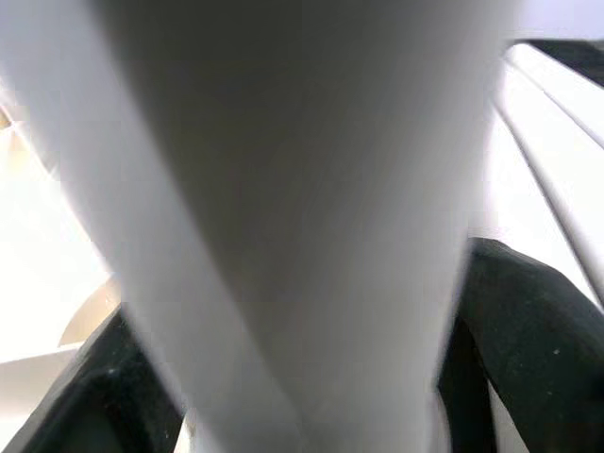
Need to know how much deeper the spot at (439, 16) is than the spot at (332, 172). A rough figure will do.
3 centimetres
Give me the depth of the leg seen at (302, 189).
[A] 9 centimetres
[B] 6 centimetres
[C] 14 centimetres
B
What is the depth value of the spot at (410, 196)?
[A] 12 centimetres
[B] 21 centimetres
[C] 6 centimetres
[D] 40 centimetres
C
